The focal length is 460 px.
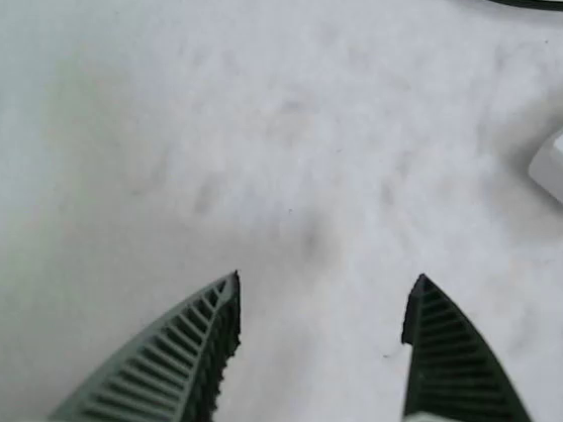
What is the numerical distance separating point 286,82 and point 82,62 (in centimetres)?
7.6

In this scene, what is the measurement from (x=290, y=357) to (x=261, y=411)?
0.019m

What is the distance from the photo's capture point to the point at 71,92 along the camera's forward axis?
16.4 cm

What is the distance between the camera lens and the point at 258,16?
0.160 m

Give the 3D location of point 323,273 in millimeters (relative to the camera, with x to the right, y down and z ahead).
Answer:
(14, 20, 150)

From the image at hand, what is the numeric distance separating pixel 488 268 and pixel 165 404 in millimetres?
107

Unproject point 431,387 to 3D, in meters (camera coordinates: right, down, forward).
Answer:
(0.032, 0.038, 0.104)

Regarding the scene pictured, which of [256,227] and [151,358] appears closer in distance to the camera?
[151,358]

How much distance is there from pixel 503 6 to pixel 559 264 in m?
0.083

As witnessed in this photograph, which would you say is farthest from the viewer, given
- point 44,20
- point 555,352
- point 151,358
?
point 44,20

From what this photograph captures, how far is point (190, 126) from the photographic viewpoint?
0.159 metres

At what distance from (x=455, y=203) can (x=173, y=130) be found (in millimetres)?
97

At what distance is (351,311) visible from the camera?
0.148 m

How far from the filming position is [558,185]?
0.470 ft

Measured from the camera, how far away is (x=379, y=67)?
154 mm

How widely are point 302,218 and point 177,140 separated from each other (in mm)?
52

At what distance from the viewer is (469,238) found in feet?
0.481

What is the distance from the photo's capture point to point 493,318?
144mm

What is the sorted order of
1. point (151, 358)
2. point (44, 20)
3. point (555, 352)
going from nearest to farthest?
point (151, 358) → point (555, 352) → point (44, 20)

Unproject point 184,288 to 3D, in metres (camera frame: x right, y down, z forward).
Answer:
(-0.033, 0.026, 0.153)

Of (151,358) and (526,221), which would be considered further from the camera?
(526,221)

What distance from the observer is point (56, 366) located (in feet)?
0.509

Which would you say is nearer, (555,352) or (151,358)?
(151,358)
